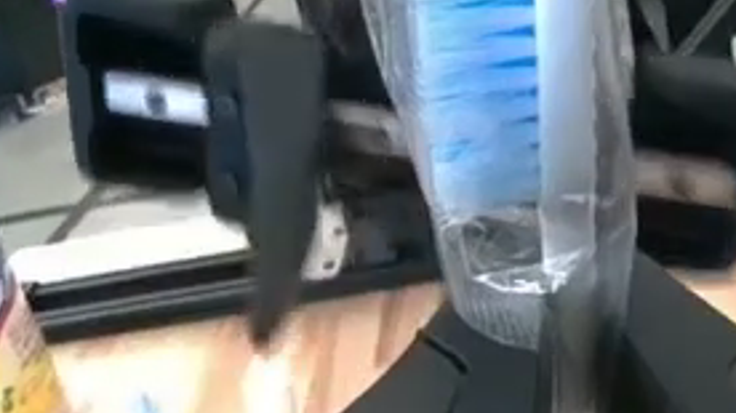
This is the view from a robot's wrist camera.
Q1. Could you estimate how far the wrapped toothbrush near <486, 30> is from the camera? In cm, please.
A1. That's 7.9 cm.

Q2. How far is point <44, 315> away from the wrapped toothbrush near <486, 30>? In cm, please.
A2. It's about 75.3 cm.

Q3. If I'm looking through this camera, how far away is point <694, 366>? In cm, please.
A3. Close to 6.9 cm.

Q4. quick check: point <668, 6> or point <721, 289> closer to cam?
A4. That's point <721, 289>.

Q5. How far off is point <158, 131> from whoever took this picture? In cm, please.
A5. Somewhere near 25.4 cm.

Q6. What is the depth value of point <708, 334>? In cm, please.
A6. Estimated at 7.5 cm.

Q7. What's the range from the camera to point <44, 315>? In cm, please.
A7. Point <44, 315> sits about 77.1 cm away.

